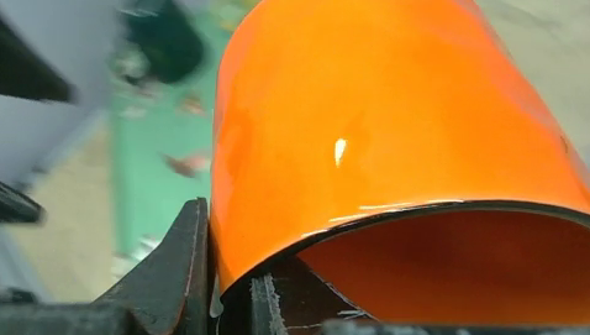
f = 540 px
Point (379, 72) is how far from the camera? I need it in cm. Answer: Approx. 11.5 cm.
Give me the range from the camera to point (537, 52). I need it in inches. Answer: Approx. 22.0 in.
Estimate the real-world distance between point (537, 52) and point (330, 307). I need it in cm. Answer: Approx. 54.4 cm.
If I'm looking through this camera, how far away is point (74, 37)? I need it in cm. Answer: Approx. 68.1 cm.
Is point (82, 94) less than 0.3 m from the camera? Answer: No.
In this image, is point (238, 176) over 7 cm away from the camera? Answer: Yes.
